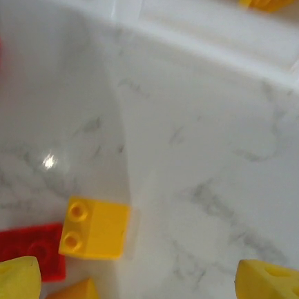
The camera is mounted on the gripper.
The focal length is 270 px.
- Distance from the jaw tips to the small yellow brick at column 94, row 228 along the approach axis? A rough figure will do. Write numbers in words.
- five centimetres
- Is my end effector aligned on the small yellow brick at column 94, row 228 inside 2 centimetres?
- no
